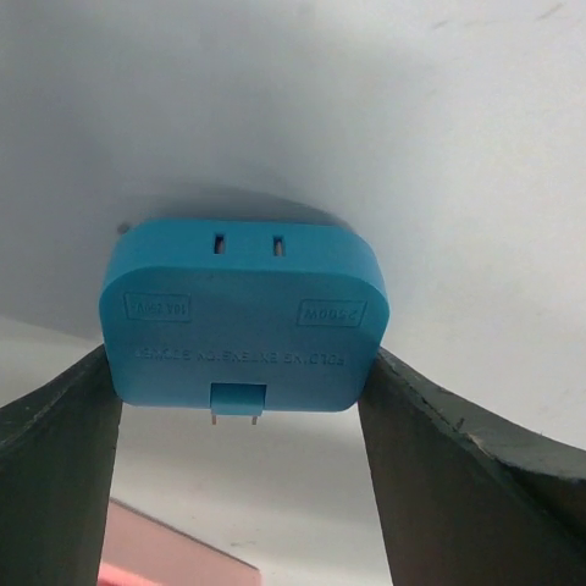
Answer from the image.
- Could you tell me the width of the pale blue boxy charger?
- Maybe 6.4 cm.
